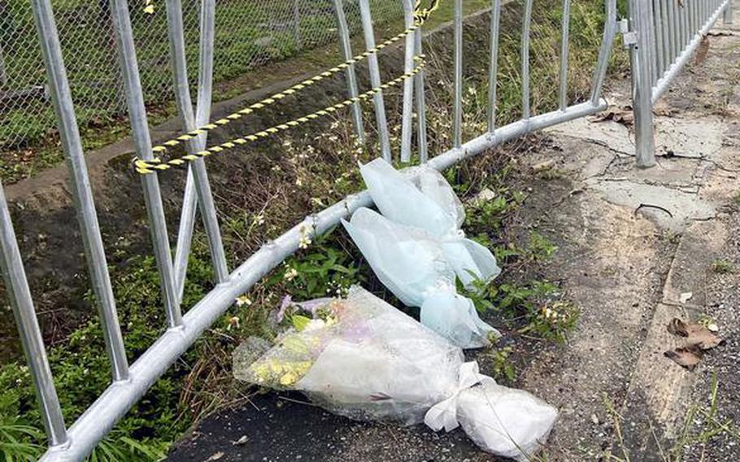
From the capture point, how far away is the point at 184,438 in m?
2.12

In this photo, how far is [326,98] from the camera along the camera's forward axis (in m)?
3.82

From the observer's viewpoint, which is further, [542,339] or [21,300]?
[542,339]

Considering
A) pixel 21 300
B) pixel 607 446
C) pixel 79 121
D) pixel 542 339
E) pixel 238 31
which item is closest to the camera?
pixel 21 300

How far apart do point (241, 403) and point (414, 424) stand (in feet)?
1.66

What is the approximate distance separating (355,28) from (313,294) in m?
2.82

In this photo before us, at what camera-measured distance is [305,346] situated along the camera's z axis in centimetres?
227

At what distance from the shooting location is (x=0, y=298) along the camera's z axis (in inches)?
94.3

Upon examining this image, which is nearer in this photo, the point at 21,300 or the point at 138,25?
the point at 21,300

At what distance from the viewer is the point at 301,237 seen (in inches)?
104

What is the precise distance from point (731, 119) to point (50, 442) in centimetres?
396

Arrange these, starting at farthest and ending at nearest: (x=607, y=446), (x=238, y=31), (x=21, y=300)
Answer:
(x=238, y=31)
(x=607, y=446)
(x=21, y=300)

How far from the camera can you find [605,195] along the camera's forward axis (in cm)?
345

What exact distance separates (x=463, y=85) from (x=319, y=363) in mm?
2687

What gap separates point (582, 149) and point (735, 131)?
35.4 inches

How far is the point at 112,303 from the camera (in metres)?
1.81

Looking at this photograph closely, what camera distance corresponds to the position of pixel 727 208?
3.29 metres

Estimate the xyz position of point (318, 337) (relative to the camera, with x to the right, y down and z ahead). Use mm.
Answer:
(-153, 317, 2303)

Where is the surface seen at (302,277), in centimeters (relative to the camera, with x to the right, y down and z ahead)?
(-23, 16, 265)

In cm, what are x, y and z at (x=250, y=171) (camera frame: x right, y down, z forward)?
(-51, -25, 328)

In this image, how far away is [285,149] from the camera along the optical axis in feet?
11.3

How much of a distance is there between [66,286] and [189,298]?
0.40 meters

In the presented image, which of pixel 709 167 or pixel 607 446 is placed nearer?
pixel 607 446
